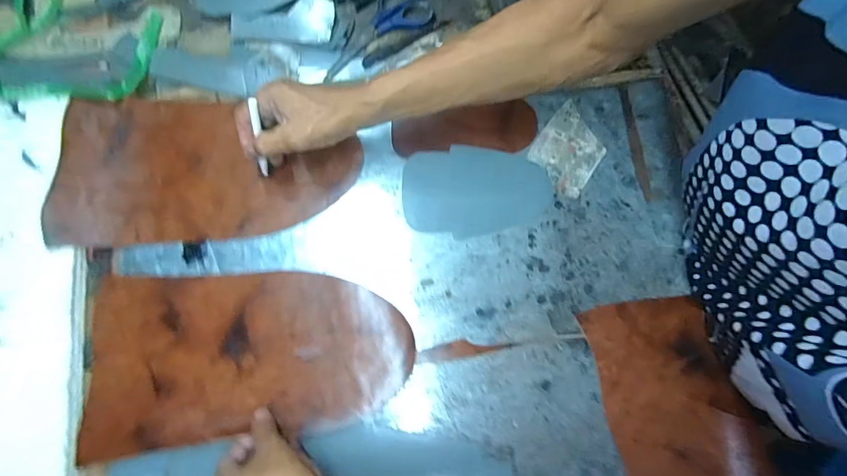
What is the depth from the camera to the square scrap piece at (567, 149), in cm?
47.2
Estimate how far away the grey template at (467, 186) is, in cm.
46.6
